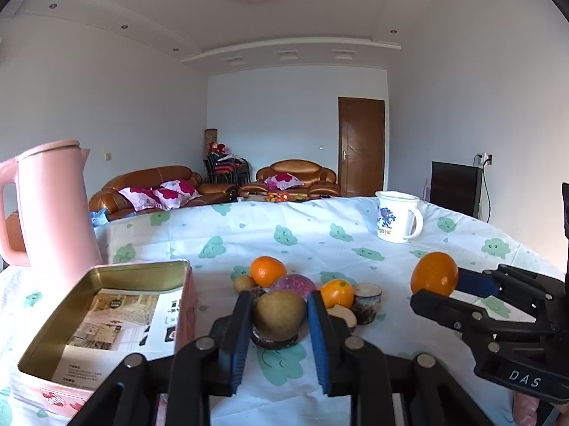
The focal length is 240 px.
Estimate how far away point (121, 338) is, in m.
0.194
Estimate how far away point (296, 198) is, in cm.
253.2
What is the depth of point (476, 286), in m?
0.135
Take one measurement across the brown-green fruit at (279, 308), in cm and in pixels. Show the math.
Physical span: about 2.5 cm
Edge pixels: (279, 289), (279, 341)
Apparent span = 341 - 289 = 52 px
